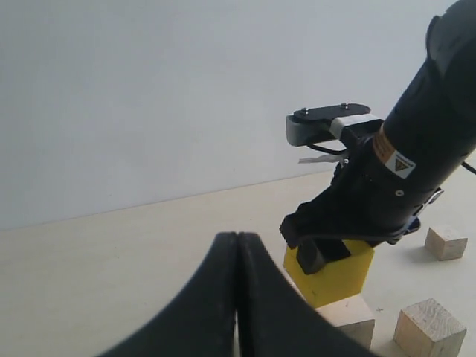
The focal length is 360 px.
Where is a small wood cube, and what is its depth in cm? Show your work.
Location: (446, 242)
Opposite edges: (441, 260), (449, 226)
Span in the image = √((449 − 441)² + (260 − 226)²) = 35 px
True span ≈ 5.5 cm
Depth = focal length × true span ÷ span in the image = 360 × 5.5 ÷ 35 = 56.6 cm
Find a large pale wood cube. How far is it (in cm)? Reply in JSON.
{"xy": [349, 316], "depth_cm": 39.8}
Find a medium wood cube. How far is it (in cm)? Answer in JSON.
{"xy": [431, 327], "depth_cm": 40.7}
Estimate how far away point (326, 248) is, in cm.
33.1
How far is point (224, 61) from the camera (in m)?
0.68
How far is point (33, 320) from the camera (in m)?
0.49
